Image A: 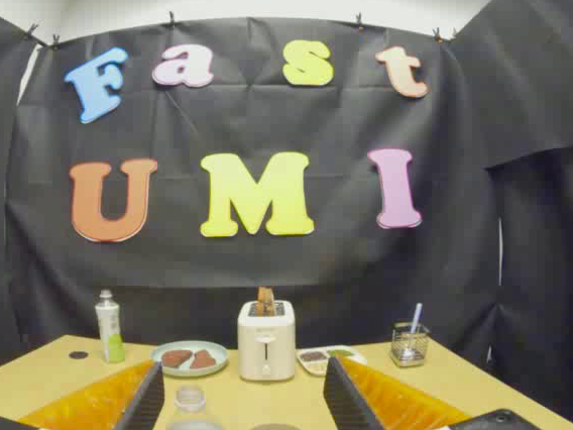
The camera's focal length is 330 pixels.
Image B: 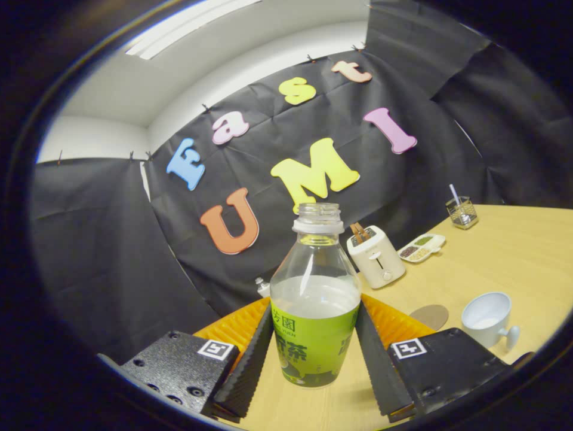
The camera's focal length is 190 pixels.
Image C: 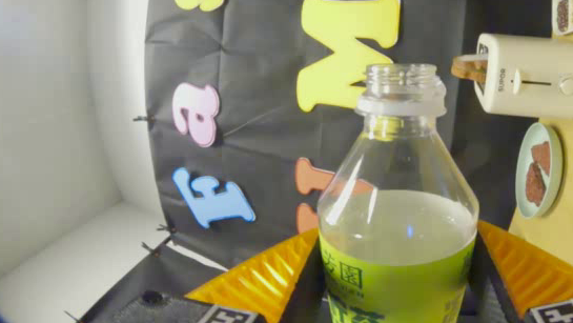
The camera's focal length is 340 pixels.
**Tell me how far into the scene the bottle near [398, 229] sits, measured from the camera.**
0.105m.

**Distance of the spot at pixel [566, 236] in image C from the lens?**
It's roughly 0.441m from the lens.

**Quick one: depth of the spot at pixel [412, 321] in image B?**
It's 0.078m away.

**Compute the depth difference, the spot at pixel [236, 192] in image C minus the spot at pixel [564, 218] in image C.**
By about 0.758m.

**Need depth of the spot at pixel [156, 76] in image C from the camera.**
Estimated at 1.265m.

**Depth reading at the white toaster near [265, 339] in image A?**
Estimated at 0.639m.

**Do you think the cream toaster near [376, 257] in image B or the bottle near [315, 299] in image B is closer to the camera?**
The bottle is closer.

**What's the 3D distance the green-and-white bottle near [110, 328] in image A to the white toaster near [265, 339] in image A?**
Around 0.393m, point to point.

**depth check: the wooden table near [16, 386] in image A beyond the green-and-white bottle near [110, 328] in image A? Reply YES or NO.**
NO

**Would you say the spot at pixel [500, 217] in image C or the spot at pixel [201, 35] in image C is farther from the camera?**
The spot at pixel [201, 35] in image C is the more distant one.

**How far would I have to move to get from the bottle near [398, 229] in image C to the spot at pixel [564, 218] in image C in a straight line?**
Somewhere around 0.591m.

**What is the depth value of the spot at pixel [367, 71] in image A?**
Roughly 1.137m from the viewpoint.

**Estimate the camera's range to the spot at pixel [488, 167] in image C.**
Somewhere near 0.739m.

